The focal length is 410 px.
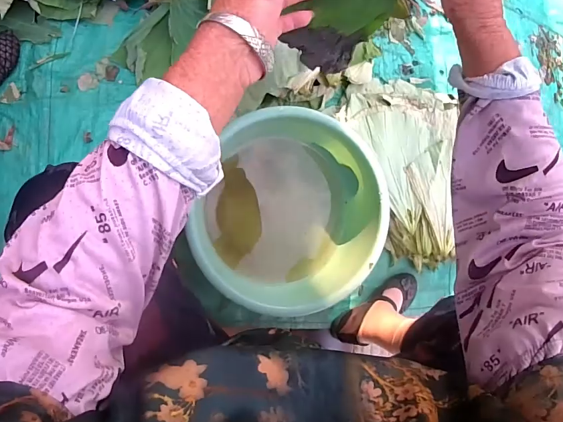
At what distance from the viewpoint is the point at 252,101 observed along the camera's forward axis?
0.704 meters

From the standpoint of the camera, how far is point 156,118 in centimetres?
24.1

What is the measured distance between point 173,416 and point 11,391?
0.312 ft

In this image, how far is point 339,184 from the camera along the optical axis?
0.778 m

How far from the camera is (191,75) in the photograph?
0.251 m

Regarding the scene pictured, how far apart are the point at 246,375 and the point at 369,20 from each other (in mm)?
335

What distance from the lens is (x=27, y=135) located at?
0.618 metres

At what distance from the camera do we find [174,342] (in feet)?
1.281

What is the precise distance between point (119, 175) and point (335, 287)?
0.520 meters

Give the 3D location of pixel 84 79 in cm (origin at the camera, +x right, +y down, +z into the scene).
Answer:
(-35.4, -23.7, 65.4)

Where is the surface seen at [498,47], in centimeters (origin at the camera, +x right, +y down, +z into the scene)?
(16.6, -11.9, 26.0)

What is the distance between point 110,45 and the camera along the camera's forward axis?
673mm

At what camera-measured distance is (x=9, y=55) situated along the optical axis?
0.583 meters

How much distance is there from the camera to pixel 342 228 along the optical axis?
77.7cm

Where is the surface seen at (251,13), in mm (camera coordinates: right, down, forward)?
(-19, -132, 252)
